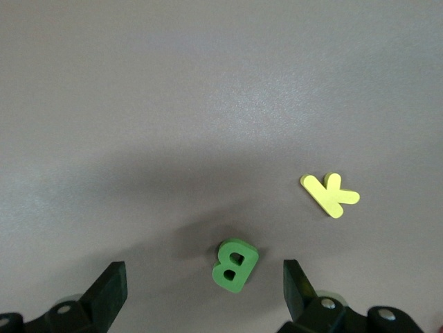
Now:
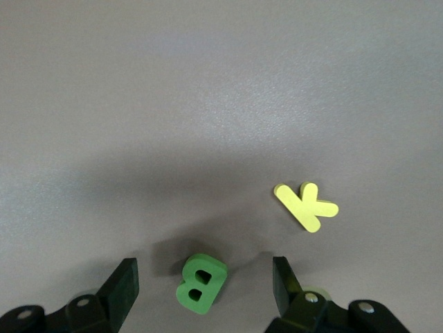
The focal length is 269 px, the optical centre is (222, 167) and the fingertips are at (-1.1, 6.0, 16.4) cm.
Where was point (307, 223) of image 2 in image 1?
[331, 210]
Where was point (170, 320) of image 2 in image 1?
[206, 299]
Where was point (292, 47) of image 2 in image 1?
[317, 50]
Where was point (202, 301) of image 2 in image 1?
[236, 281]
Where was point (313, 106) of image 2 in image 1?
[336, 104]
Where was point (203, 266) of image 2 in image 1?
[237, 249]
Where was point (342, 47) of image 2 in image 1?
[363, 50]
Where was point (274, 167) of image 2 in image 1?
[300, 159]
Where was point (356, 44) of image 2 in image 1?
[376, 46]
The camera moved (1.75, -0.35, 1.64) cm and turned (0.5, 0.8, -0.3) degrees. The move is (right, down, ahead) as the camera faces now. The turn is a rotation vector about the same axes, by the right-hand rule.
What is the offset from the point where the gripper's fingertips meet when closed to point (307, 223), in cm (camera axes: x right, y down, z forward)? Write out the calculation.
Same point in image 1: (331, 210)
Lens distortion: small
With the camera's turn undone = (331, 210) rotated by (-0.5, -0.8, 0.3) degrees = (327, 213)
Parallax in x = 327 - 307 = 20 px
Pixels from centre = 327 - 222 = 105 px
Depth = (focal length * move right - pixels from centre * move ahead) / parallax = (269 * 1.75 - 105 * 1.64) / 20 = (470.75 - 172.2) / 20 = 298.55 / 20 = 14.9 cm
Right of the camera = (x - centre x) * depth / focal length = (307 - 222) * 14.9 / 269 = 4.7 cm
Down from the camera = (y - centre y) * depth / focal length = (223 - 167) * 14.9 / 269 = 3.1 cm
From the fingertips = (right, down, depth) - fingertips = (4.7, 3.1, 14.9) - (-1.1, 6.0, 16.4) = (5.8, -2.9, -1.5) cm
Is that point where the fingertips would close? no
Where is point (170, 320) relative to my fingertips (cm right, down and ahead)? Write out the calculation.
Same point in image 1: (206, 299)
Lens distortion: small
With the camera's turn undone = (206, 299) rotated by (-0.5, -0.8, 0.3) degrees = (201, 302)
Parallax in x = 201 - 170 = 31 px
Pixels from centre = 201 - 222 = -21 px
Depth = (focal length * move right - pixels from centre * move ahead) / parallax = (269 * 1.75 - (-21) * 1.64) / 31 = (470.75 - (-34.44)) / 31 = 505.19 / 31 = 16.3 cm
Right of the camera = (x - centre x) * depth / focal length = (170 - 222) * 16.3 / 269 = -3.2 cm
Down from the camera = (y - centre y) * depth / focal length = (320 - 167) * 16.3 / 269 = 9.3 cm
From the fingertips = (right, down, depth) - fingertips = (-3.2, 9.3, 16.3) - (-1.1, 6.0, 16.4) = (-2.1, 3.3, -0.1) cm
Is that point where the fingertips would close? no
